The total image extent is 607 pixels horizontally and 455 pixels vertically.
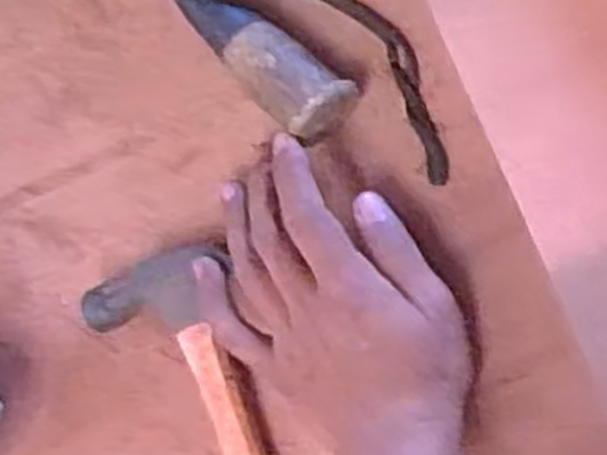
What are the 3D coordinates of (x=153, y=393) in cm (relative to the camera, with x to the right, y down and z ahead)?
(-7.7, 8.9, 58.5)

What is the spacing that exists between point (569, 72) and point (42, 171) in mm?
313

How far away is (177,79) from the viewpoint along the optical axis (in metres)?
0.550

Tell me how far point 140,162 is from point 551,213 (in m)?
0.240

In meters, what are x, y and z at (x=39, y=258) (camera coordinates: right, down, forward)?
(-0.139, 0.015, 0.596)

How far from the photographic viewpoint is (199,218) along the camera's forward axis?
1.846ft

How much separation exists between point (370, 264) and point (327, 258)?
2.0cm

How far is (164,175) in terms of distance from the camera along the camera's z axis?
0.566 metres

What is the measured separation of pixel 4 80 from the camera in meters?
0.602

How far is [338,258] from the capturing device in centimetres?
47.5

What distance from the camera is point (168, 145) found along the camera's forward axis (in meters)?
0.563

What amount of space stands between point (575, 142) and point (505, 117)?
0.112 ft

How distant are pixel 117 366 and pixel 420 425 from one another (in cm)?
19.6

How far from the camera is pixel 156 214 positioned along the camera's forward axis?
1.884 feet

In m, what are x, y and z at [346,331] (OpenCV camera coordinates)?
(0.022, 0.048, 0.474)

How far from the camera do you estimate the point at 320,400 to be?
496mm

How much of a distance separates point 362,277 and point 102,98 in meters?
0.199

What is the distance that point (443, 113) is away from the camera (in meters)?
0.506
